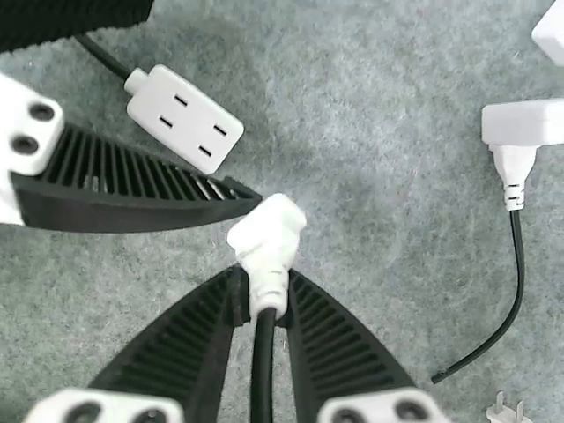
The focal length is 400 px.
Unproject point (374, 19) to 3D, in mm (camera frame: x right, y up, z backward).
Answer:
(43, 100, -207)

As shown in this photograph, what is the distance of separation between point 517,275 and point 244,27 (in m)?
0.21

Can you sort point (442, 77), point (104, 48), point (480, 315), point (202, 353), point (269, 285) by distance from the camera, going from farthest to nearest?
point (480, 315), point (442, 77), point (104, 48), point (269, 285), point (202, 353)

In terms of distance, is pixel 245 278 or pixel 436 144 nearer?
pixel 245 278

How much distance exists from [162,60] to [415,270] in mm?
180

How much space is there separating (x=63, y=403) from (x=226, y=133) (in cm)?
14.0

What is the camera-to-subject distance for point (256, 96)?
20.6cm

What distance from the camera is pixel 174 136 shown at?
187 mm

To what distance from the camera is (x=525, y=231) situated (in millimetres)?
241

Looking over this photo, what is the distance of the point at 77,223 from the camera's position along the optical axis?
109 millimetres

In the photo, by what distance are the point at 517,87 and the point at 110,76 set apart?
0.714 ft

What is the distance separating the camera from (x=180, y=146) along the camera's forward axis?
18.8 centimetres

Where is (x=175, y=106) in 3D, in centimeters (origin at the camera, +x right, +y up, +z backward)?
(-5.3, 4.9, -18.5)

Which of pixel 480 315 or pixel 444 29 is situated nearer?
pixel 444 29

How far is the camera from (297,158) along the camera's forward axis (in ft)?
0.71

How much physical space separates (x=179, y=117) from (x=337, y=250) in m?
0.11

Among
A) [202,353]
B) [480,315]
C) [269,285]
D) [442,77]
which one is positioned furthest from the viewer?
[480,315]

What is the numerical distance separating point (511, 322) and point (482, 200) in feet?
0.25

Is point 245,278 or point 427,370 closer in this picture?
point 245,278

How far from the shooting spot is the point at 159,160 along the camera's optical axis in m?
0.12

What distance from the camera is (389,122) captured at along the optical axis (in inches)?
8.58

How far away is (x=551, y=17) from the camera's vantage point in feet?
0.68

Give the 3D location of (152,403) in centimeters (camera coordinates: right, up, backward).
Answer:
(-2.6, -3.5, -7.3)
